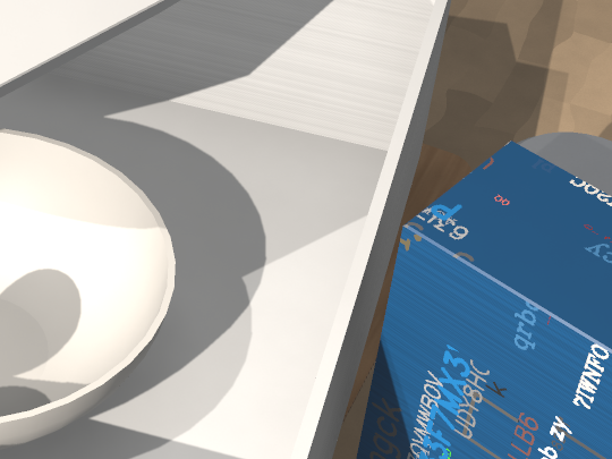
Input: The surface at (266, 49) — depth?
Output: About 0.788 meters
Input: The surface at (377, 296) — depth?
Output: About 0.724 meters
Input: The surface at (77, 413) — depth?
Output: About 0.601 meters
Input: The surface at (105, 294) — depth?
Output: About 0.688 meters
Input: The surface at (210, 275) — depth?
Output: About 0.730 meters
